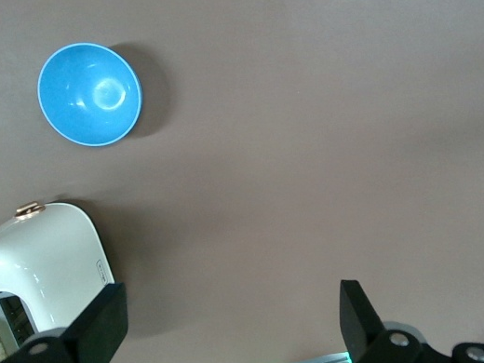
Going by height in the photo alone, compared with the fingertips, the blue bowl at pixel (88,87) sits higher.
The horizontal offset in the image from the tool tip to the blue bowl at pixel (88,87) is 22.9 centimeters to the left.
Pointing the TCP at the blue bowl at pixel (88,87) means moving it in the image up.
